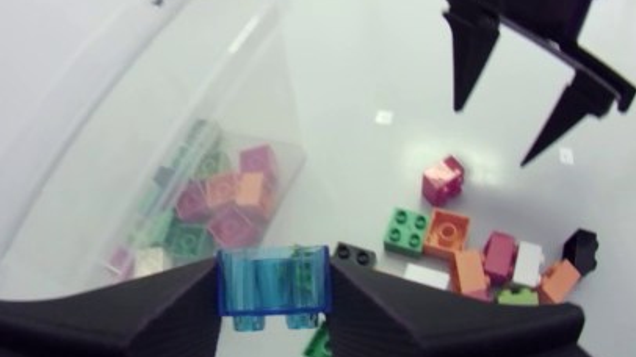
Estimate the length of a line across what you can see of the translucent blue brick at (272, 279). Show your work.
True size ≈ 1.9 cm
Opposite edges: (272, 249), (274, 314)
Size in the image = √((274 − 272)² + (314 − 249)²) = 65 px
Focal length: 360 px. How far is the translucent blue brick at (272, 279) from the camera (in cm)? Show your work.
Distance = focal length × true size / size in the image = 360 × 1.9 / 65 = 10.5 cm
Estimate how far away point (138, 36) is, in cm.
32.7
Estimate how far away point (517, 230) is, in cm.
24.2
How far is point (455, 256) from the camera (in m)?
0.224
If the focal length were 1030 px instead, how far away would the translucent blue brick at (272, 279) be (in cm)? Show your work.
Distance = focal length × true size / size in the image = 1030 × 1.9 / 65 = 30.1 cm
